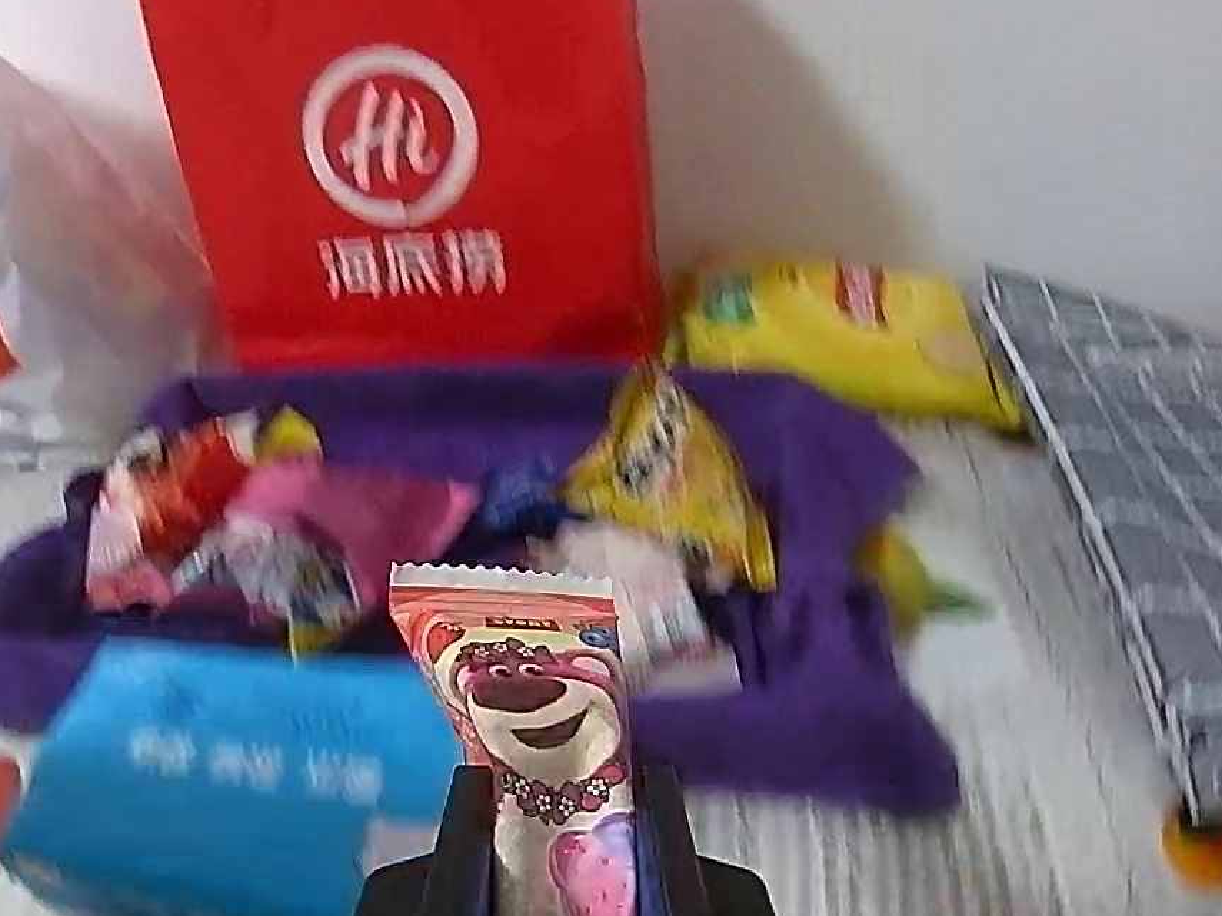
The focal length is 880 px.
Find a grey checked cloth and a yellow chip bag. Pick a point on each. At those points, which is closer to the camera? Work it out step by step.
Grey checked cloth: pixel (1185, 446), depth ≈ 35.9 cm
Yellow chip bag: pixel (661, 472), depth ≈ 30.6 cm
Depths: 30.6 < 35.9
Closer: yellow chip bag
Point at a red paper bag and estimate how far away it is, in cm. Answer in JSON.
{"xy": [399, 85], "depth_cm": 34.0}
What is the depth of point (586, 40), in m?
0.314
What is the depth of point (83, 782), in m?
0.219
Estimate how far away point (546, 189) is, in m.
0.364
